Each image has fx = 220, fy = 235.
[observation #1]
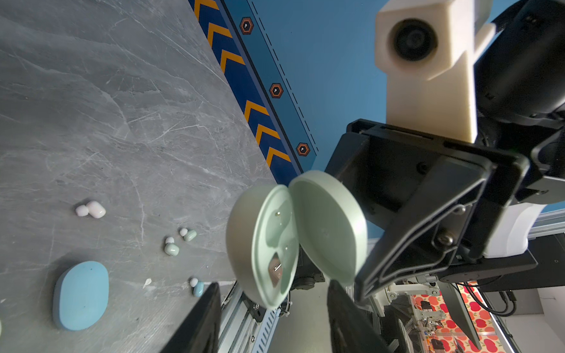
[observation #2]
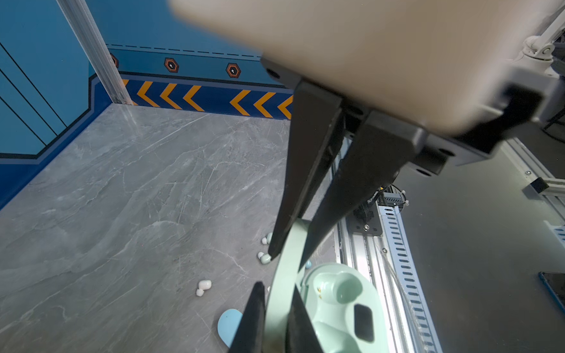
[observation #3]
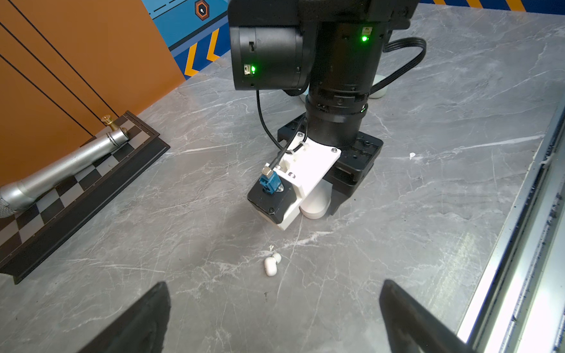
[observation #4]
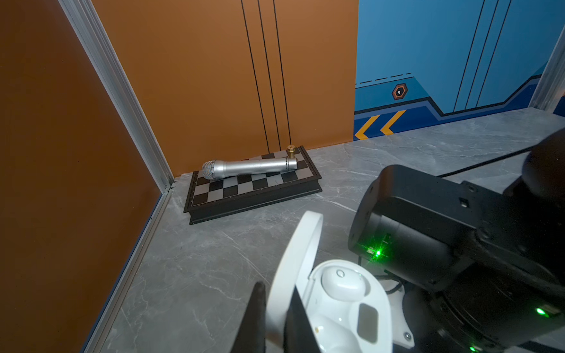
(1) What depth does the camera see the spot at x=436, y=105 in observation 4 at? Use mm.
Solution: 682 mm
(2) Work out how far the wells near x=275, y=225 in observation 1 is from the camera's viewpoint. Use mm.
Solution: 94 mm
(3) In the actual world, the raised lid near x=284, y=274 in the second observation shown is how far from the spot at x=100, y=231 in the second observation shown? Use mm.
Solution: 502 mm
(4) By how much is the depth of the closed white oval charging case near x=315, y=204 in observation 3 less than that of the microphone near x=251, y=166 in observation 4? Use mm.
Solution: 222 mm
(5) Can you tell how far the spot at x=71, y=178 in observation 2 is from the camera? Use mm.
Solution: 500 mm
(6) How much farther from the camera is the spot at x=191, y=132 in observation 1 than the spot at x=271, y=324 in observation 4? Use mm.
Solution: 377 mm
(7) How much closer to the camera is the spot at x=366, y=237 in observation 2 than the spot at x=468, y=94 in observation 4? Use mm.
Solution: 217 mm
